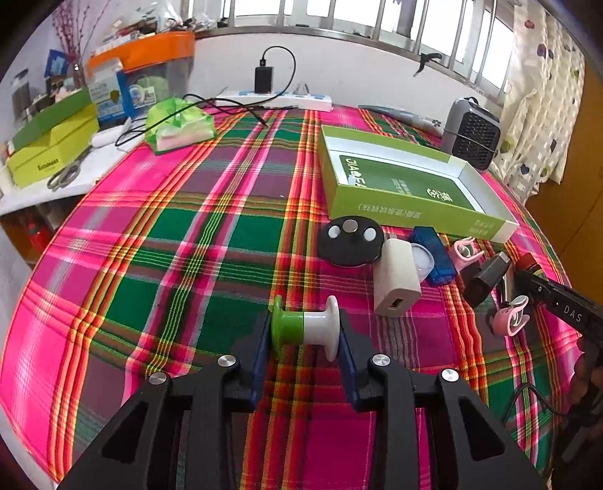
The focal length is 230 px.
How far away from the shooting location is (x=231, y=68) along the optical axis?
48.0 centimetres

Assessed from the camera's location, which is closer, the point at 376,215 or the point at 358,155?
the point at 376,215

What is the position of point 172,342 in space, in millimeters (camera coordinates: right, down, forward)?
(-74, 49, 112)

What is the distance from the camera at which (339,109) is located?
0.457 metres

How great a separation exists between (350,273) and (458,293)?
0.095 metres

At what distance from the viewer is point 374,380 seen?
0.228 feet

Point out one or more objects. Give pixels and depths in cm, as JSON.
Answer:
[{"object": "power strip", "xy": [279, 102], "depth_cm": 40.9}, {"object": "blue case", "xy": [442, 259], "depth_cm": 15.6}, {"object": "black disc", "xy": [352, 241], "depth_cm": 15.4}, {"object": "beige charger", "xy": [396, 283], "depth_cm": 11.7}]

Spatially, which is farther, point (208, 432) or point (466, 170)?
point (466, 170)

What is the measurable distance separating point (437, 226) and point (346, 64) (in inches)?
23.53

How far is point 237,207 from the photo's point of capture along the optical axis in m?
0.190

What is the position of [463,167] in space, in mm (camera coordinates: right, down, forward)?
(256, -139, 280)

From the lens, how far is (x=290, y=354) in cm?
11.8

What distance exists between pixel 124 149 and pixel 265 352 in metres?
0.394

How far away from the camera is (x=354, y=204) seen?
0.574 ft

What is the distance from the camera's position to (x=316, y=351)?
0.395 feet

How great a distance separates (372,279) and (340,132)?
0.199 meters

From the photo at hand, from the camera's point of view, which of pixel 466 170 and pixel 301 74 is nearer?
pixel 466 170

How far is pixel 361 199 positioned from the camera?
6.69 inches
